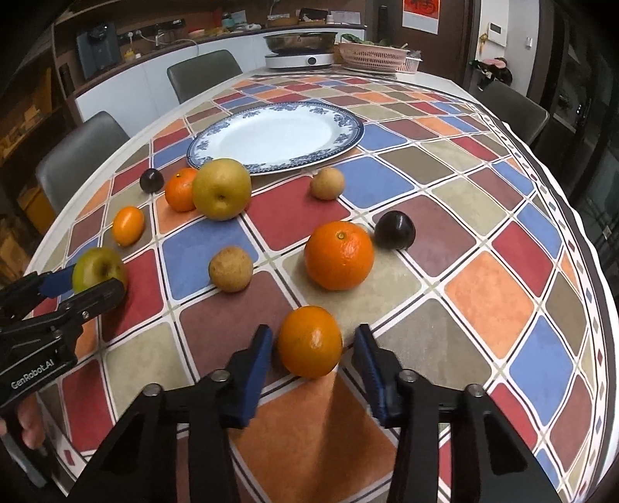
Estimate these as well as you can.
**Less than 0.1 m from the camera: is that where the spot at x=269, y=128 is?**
No

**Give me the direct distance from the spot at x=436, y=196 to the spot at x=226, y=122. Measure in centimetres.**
roughly 29.8 cm

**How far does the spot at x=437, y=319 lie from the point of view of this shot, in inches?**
Maybe 5.0 in.

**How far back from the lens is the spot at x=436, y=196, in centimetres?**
Maybe 19.1 cm.

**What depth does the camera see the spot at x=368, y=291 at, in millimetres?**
The depth is 141 mm.

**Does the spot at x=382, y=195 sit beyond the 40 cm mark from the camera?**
No

